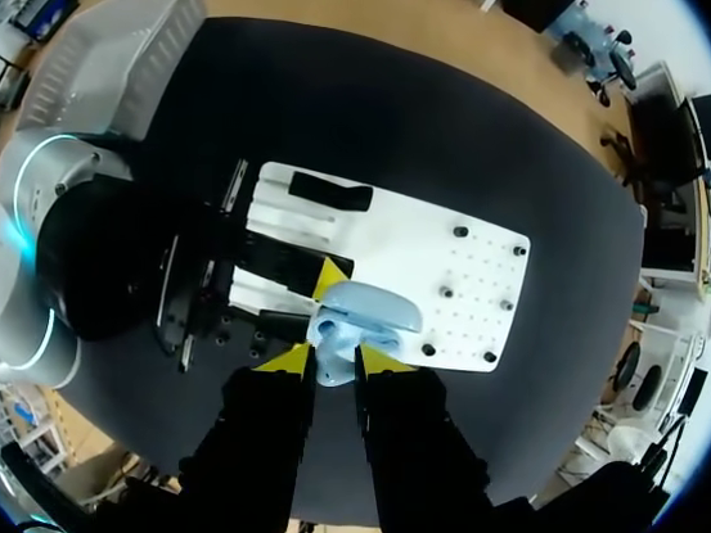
Could you tell me how far apart the spot at pixel (424, 48) and the spot at pixel (328, 400) really are?
A. 214.7 cm
B. 142.9 cm
Answer: B.
I'm trying to tell which is farther from the camera, the spot at pixel (424, 48) or the spot at pixel (440, 190).
A. the spot at pixel (424, 48)
B. the spot at pixel (440, 190)
Answer: A.
If you measured from the camera, would the spot at pixel (439, 50) or the spot at pixel (304, 240) be closer?
A. the spot at pixel (304, 240)
B. the spot at pixel (439, 50)
Answer: A.
From this vantage point, how far off is the spot at pixel (328, 400)?
A. 12.1 cm
B. 2.6 cm
C. 26.2 cm
D. 5.6 cm
Answer: C.
